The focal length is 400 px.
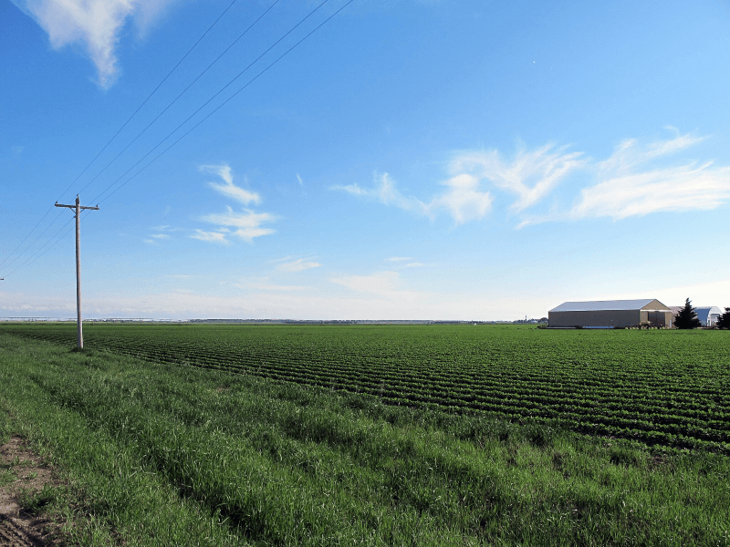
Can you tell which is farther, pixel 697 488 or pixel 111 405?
pixel 111 405

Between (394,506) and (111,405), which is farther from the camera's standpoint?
(111,405)

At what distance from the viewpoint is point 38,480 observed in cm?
575

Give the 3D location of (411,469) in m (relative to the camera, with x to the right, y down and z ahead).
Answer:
(0.74, 3.11, 6.26)

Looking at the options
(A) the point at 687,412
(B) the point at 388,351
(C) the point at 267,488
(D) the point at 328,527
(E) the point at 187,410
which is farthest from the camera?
(B) the point at 388,351

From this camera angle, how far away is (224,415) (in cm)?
948

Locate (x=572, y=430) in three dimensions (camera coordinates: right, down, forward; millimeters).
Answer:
(5169, 3919, 9859)

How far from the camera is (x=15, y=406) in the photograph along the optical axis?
9805 mm

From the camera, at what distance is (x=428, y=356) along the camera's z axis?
96.5ft

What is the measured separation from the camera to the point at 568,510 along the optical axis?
5.03 meters

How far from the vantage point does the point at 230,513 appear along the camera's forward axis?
4.94 m

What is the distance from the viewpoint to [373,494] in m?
5.46

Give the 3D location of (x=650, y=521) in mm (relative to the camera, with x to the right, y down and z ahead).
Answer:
(3407, 2971, 4730)

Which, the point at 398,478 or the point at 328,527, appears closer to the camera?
the point at 328,527

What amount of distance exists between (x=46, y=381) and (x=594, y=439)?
16.4 metres

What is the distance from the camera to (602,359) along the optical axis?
26266 millimetres

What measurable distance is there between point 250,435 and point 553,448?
19.8 feet

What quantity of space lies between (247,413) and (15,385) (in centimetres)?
866

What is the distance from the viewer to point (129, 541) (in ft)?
13.6

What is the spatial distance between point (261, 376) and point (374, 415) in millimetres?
10875

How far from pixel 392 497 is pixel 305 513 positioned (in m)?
1.35

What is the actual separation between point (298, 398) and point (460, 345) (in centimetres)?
3148

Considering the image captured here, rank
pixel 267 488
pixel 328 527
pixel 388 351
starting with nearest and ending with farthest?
pixel 328 527 < pixel 267 488 < pixel 388 351
